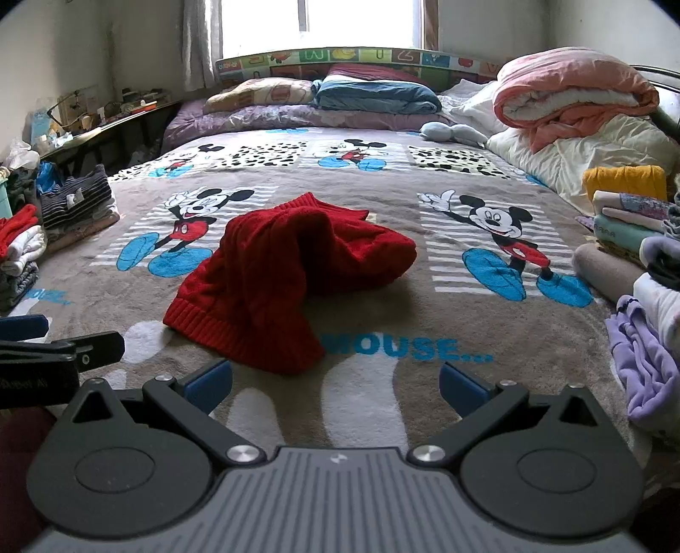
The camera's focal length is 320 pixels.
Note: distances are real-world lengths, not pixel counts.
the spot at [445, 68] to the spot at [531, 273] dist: 157 cm
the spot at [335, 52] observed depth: 140 cm
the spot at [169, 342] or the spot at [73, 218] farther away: the spot at [73, 218]
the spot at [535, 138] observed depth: 73 cm
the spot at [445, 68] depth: 138 cm
